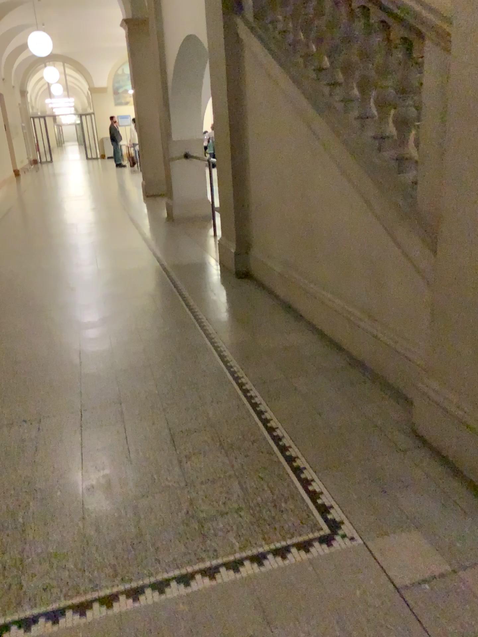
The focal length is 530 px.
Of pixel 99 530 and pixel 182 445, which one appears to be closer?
pixel 99 530

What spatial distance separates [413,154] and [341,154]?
1.71 feet

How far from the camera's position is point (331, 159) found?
301 cm

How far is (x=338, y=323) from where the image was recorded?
3242 millimetres

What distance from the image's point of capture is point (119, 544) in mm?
1829

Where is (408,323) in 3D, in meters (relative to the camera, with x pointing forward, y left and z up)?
(2.47, -0.80, -0.06)

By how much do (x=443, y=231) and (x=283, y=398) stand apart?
3.90 ft

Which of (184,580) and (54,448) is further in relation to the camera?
(54,448)

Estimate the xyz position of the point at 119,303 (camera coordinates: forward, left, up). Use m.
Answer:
(4.42, 0.99, 0.07)

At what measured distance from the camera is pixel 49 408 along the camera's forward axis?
280 cm

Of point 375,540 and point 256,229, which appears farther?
point 256,229

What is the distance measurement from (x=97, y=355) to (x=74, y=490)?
1.39 meters

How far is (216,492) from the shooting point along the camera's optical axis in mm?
2061

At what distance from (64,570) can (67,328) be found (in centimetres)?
244

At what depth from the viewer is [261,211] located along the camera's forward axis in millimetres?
4434

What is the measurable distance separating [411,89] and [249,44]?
2.08 metres

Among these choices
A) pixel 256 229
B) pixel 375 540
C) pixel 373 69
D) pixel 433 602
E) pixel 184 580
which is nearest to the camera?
pixel 433 602

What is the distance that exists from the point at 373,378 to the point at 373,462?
0.77 m

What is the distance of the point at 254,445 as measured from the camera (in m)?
2.34

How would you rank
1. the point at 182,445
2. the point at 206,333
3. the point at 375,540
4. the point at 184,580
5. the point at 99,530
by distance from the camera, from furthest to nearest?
the point at 206,333, the point at 182,445, the point at 99,530, the point at 375,540, the point at 184,580

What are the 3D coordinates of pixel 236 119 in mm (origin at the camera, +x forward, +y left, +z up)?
(4750, 13, 1732)

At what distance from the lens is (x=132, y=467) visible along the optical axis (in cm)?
224

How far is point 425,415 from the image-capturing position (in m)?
2.27
